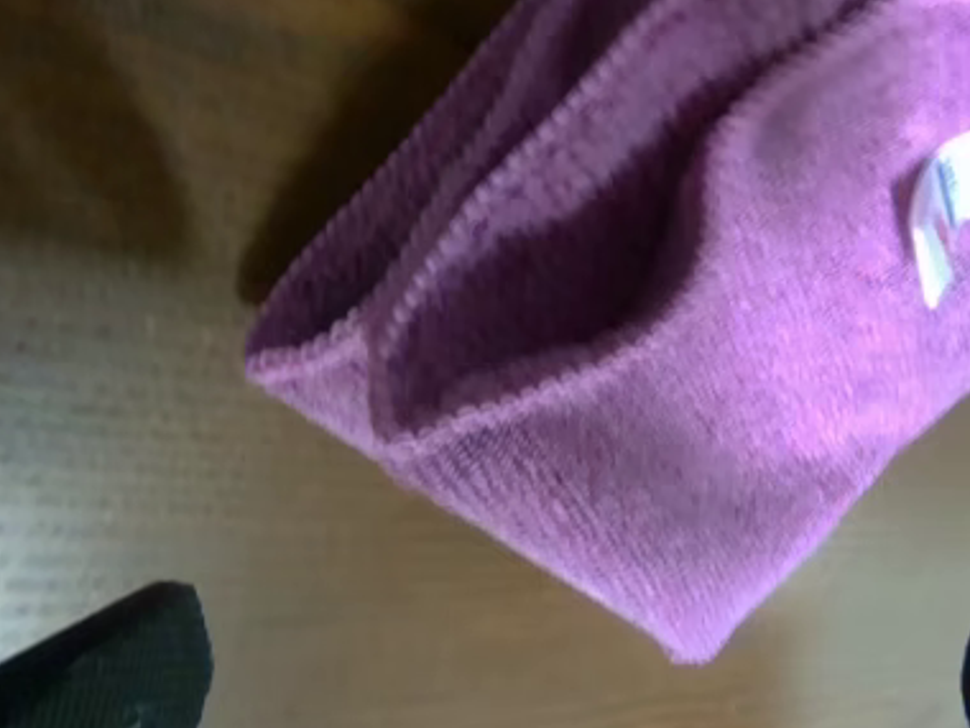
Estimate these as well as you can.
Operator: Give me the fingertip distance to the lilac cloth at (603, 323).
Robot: 0.045 m
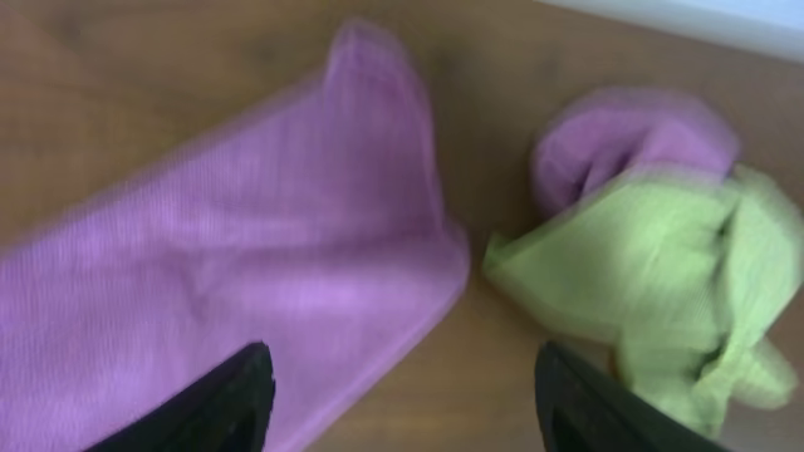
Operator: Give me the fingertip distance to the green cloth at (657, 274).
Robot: 0.242 m
